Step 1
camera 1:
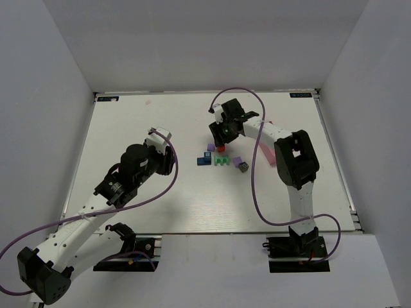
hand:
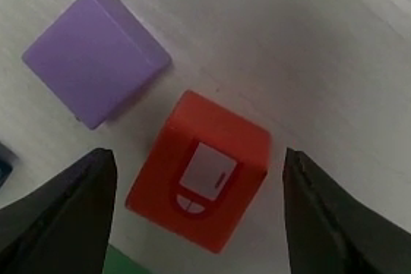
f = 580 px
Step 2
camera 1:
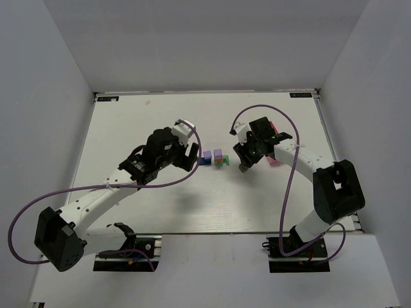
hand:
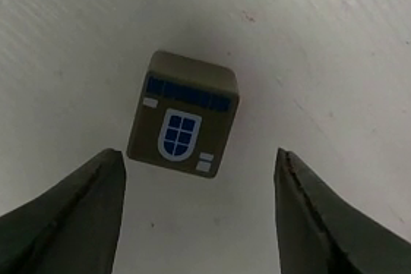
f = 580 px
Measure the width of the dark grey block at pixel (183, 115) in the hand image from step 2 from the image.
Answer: approx. 2.8cm
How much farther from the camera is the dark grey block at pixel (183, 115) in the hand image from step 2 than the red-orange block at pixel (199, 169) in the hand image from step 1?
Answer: 2.5cm
